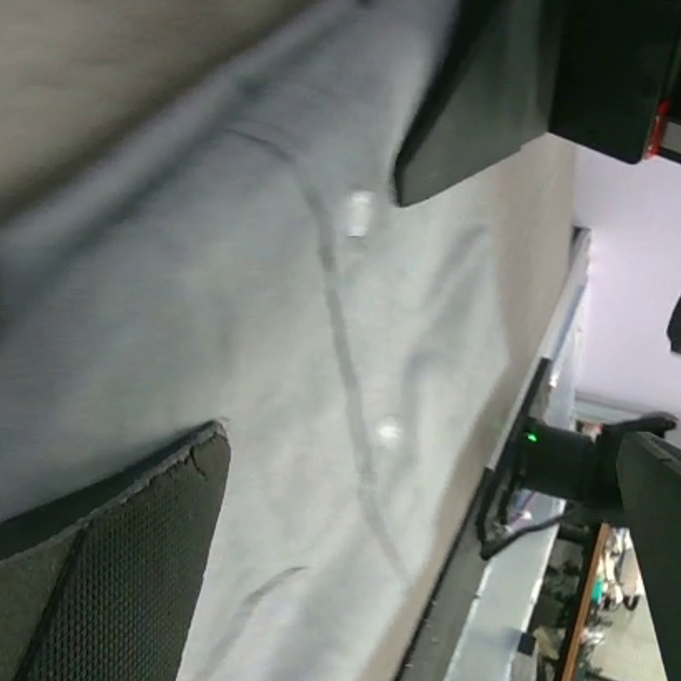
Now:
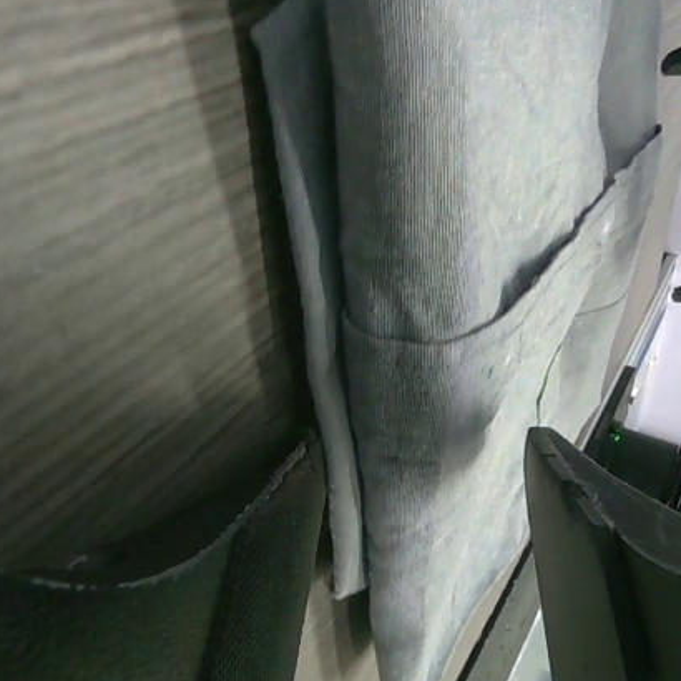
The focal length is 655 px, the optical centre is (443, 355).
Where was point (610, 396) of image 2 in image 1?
[525, 392]
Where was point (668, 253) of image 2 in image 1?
[580, 227]
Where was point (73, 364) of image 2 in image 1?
out of view
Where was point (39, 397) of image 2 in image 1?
out of view
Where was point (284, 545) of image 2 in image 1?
on the gripper
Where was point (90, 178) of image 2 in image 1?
out of view
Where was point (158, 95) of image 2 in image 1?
out of view
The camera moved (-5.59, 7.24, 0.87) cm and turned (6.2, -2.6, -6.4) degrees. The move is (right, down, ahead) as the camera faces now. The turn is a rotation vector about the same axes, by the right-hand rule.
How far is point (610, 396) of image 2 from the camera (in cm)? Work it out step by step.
Same point in image 1: (525, 392)
Lens distortion: small
Without the rotation = (525, 392) rotated by (-6.2, 2.6, 6.4) degrees = (548, 475)
Parallax in y = 475 − 396 = 79 px
Pixels from centre = 475 − 355 = 120 px
Depth = (focal length × move down − pixels from centre × move ahead) ÷ parallax = (655 × 7.24 − 120 × 0.87) ÷ 79 = (4742.2 − 104.4) ÷ 79 = 4637.8 ÷ 79 = 58.7 cm
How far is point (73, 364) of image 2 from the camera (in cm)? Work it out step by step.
Same point in image 1: out of view, so can't triangulate
Depth ≈ 9.0 cm
